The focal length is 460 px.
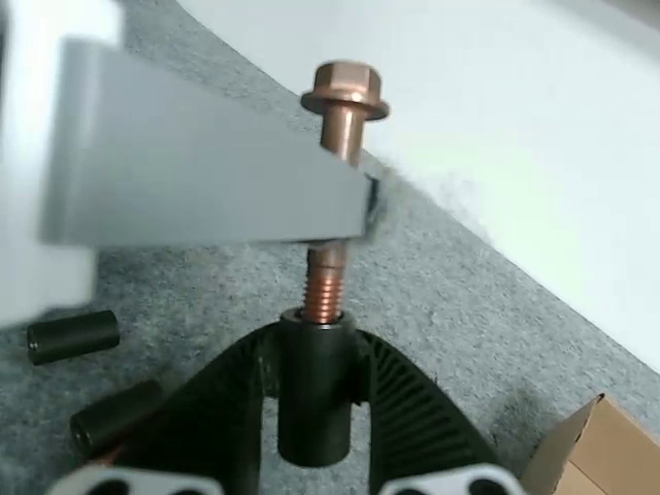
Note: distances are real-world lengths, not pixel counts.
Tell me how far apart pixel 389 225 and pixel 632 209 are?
0.660ft

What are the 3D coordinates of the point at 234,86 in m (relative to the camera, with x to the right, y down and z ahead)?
(-0.112, -0.170, 0.488)

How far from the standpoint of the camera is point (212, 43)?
553 millimetres

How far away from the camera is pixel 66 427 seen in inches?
7.26

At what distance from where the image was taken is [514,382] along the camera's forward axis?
0.319 m

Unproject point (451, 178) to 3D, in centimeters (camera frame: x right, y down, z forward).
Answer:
(10.9, -6.9, 46.6)

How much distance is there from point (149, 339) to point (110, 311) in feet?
0.075

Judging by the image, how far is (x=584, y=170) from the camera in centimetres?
40.0

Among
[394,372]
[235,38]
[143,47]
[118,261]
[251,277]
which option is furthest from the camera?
[235,38]

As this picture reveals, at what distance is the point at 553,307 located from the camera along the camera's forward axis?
418 millimetres

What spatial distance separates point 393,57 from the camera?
0.463 m

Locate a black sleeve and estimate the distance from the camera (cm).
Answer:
(315,398), 10.8 cm

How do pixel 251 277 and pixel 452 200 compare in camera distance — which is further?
pixel 452 200

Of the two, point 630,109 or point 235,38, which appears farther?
point 235,38

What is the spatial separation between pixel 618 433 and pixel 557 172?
23.1cm

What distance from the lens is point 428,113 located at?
460mm

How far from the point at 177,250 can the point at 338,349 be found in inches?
7.80

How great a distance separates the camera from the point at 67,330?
7.87 inches
